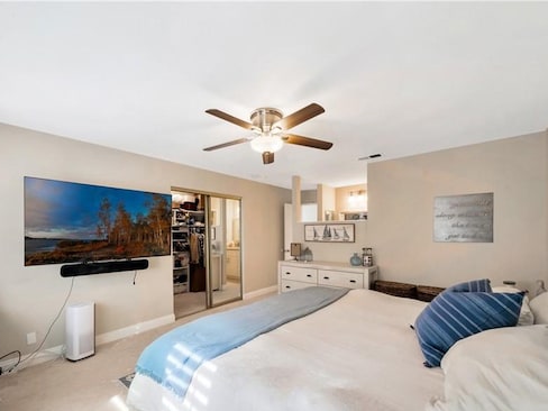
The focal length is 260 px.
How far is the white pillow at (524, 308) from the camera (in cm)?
142.1
